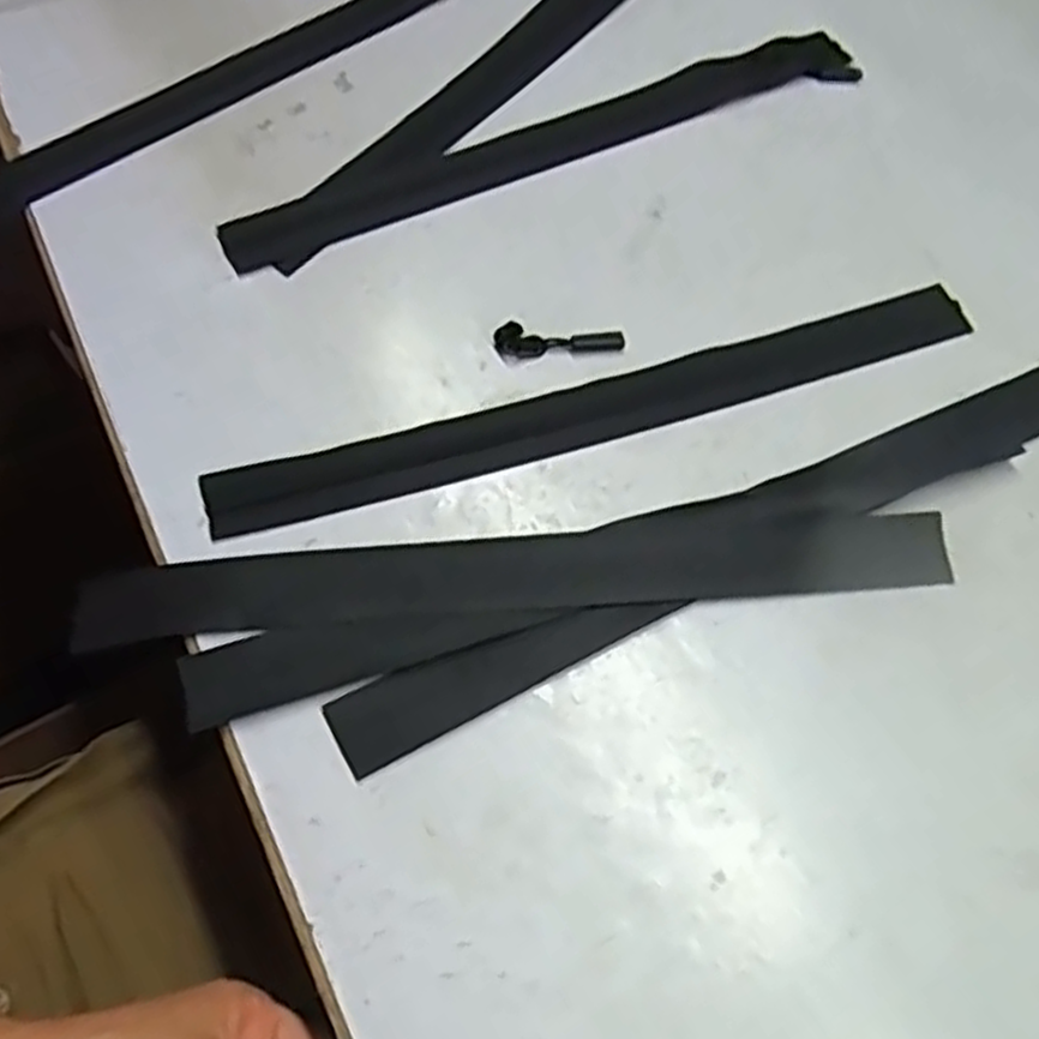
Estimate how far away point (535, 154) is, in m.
0.47
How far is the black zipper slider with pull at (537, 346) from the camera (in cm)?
41.0
